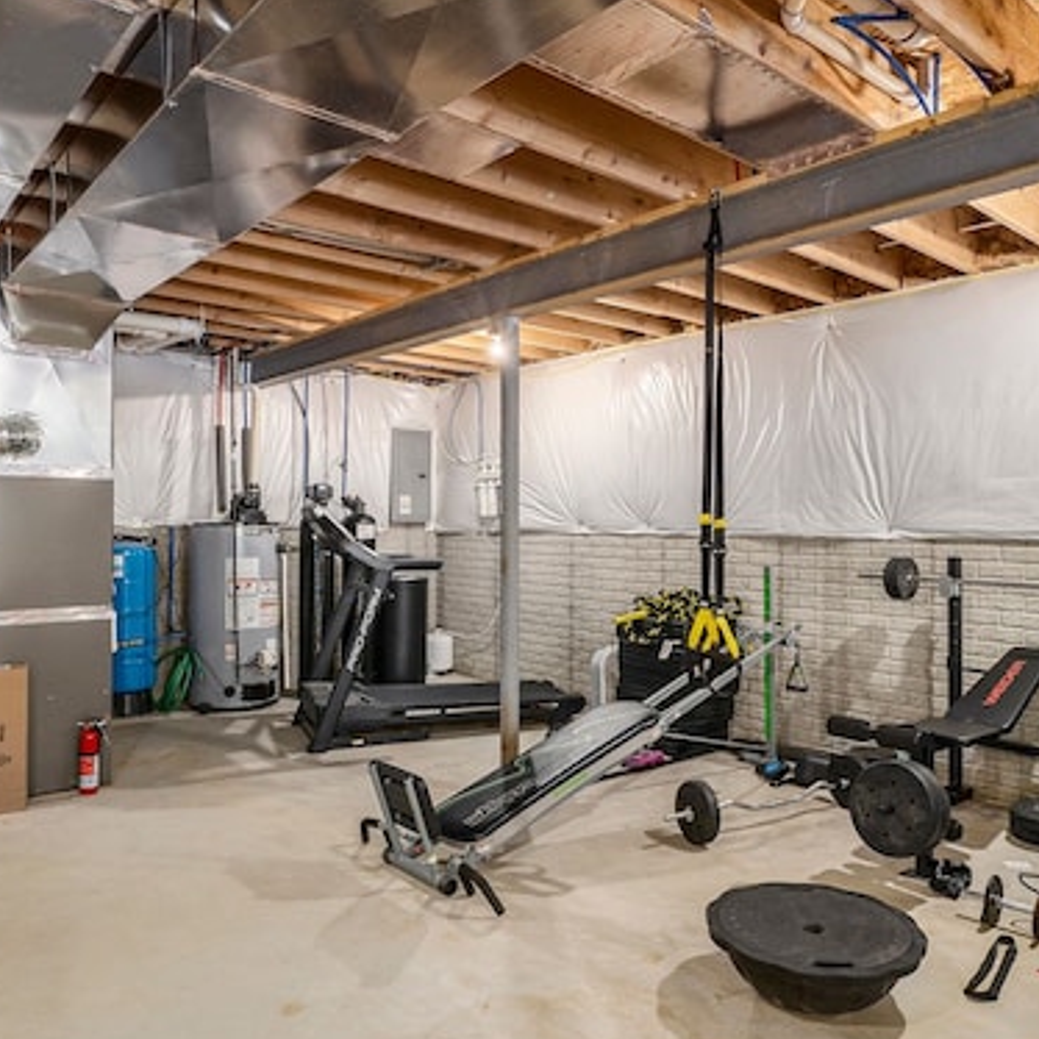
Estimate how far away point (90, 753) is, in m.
4.250
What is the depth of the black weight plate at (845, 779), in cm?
356.1
